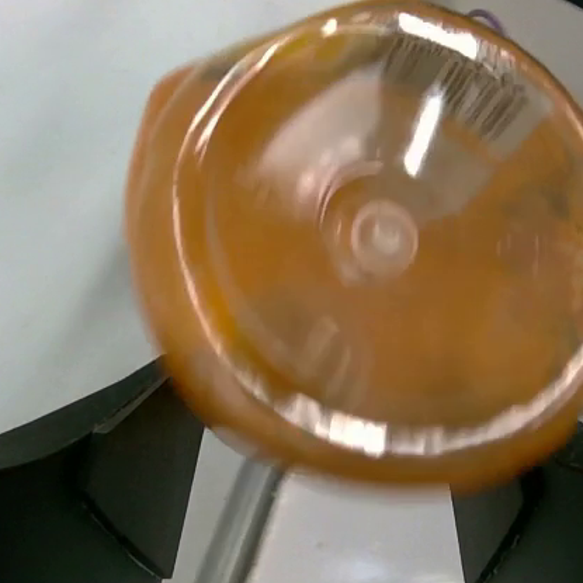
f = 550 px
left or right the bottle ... right
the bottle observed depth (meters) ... 0.087
